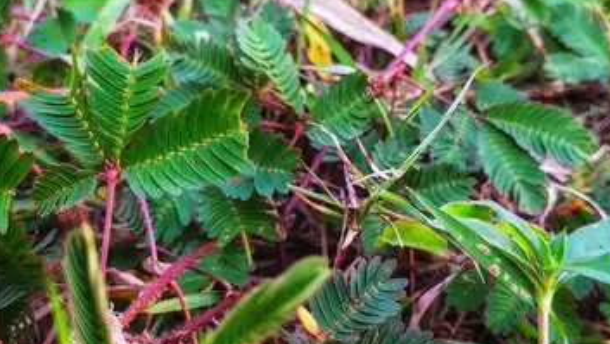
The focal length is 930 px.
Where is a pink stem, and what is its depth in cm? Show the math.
Position in the image: (109, 215)
Endpoints: (102, 270), (114, 166)
Size in the image = sqrt((114 - 102)^2 + (270 - 166)^2) = 105 px
Physical size ≈ 2.7 cm
Distance from the camera = focal length * physical size / size in the image = 930 * 2.7 / 105 = 23.9 cm
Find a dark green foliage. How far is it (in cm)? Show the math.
Position in the image: (190, 147)
Endpoints: (128, 180), (241, 120)
Size in the image = sqrt((241 - 128)^2 + (180 - 120)^2) = 128 px
Physical size ≈ 3.2 cm
Distance from the camera = focal length * physical size / size in the image = 930 * 3.2 / 128 = 23.2 cm
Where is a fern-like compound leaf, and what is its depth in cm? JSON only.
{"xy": [246, 329], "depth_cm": 17.3}
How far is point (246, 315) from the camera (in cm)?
17.3
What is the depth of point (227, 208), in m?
0.26
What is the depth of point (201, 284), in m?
0.27
